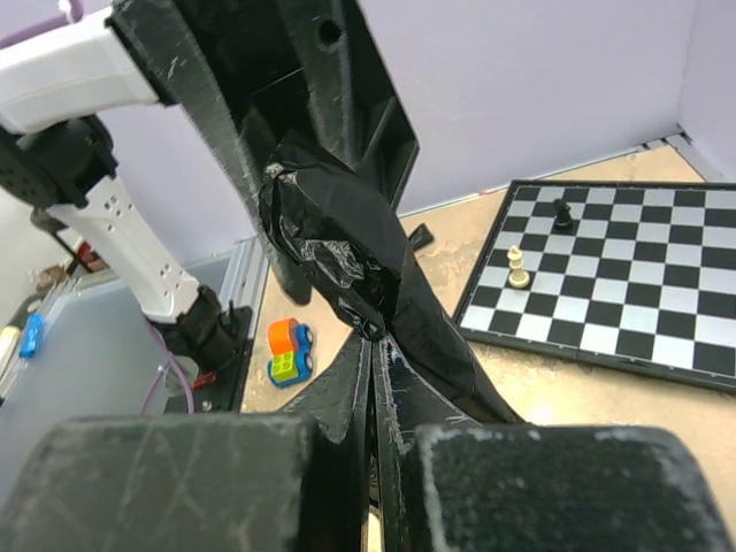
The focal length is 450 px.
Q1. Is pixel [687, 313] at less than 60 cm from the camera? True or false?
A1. true

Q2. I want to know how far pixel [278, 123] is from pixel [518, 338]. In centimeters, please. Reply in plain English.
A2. Best guess: 43.5 cm.

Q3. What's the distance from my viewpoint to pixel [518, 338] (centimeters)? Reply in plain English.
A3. About 54.1 cm from the camera.

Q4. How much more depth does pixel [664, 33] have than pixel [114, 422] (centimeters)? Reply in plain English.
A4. 61.9 cm.

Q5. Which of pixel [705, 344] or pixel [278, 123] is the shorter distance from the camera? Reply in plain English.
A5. Looks like pixel [278, 123].

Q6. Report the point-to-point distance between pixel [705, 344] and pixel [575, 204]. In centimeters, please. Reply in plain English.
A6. About 27.0 cm, straight-line.

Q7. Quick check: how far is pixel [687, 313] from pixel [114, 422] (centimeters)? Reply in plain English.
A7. Around 58.2 cm, point to point.

